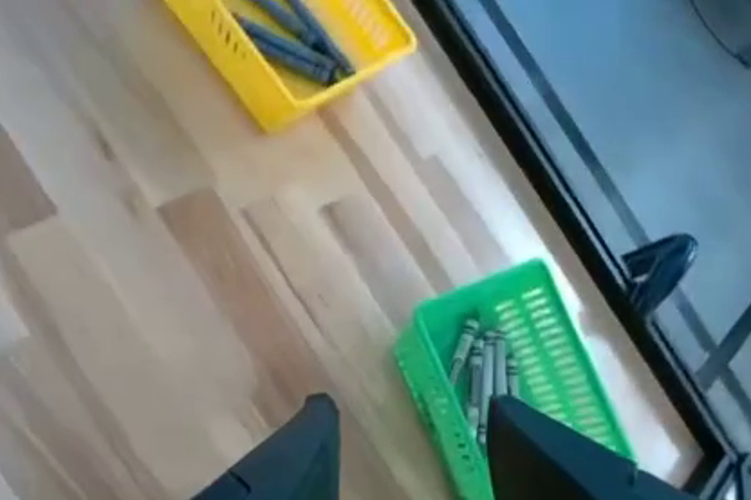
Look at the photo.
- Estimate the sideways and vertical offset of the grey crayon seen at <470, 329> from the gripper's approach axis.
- Right: 5.9 centimeters, down: 9.0 centimeters
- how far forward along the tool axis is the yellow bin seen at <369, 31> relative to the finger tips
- 33.9 centimeters
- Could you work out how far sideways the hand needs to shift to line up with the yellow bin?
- Left: 1.0 centimeters
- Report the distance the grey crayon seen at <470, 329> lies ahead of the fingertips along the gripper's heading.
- 27.5 centimeters
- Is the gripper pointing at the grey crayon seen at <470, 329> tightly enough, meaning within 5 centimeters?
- No
